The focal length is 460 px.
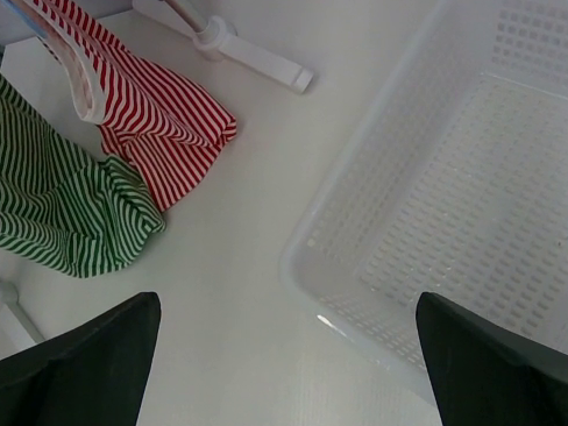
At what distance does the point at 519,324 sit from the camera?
416mm

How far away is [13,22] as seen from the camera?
0.852 metres

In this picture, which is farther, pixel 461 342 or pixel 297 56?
pixel 297 56

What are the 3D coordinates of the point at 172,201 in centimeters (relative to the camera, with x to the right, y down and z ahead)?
(-15.1, -1.4, 62.5)

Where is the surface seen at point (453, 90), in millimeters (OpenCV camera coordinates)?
(180, -130, 488)

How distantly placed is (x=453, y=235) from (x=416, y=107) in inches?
5.31

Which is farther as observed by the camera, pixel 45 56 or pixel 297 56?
pixel 45 56

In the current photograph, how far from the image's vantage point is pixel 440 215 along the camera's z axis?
475 millimetres

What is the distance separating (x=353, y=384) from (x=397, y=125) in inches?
10.60

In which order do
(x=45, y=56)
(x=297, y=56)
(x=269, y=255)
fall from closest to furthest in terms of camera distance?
(x=269, y=255)
(x=297, y=56)
(x=45, y=56)

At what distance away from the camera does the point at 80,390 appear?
9.2 centimetres

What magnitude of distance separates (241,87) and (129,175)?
195mm

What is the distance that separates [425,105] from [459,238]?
0.139 meters

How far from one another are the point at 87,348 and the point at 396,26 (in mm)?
567

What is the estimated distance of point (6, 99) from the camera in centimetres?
60.6

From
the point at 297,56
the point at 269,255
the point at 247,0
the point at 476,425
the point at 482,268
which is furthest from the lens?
the point at 247,0

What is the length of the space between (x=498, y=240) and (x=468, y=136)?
4.61 inches

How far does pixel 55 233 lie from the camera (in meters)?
0.543

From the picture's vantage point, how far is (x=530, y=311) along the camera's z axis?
415 millimetres

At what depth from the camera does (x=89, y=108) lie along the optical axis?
434 millimetres

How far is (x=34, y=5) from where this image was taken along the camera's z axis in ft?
1.256

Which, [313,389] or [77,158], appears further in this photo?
[77,158]

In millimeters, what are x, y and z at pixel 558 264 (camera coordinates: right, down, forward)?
(257, 48, 417)
